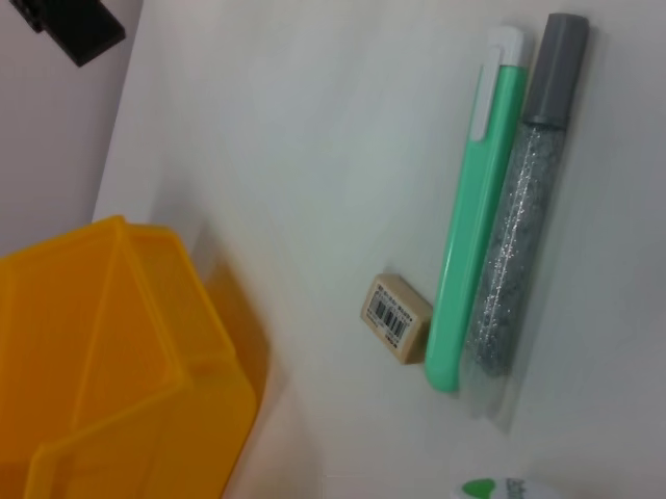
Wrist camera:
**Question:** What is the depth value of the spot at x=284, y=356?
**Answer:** 33.6 cm

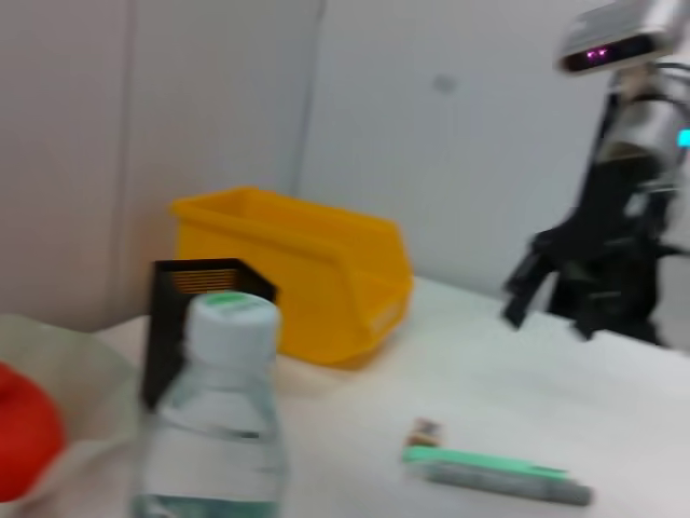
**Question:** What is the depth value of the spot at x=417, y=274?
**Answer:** 95.8 cm

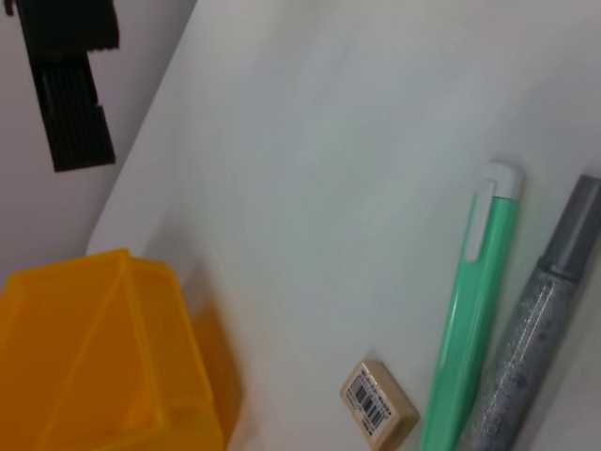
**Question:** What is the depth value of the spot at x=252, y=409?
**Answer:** 32.8 cm

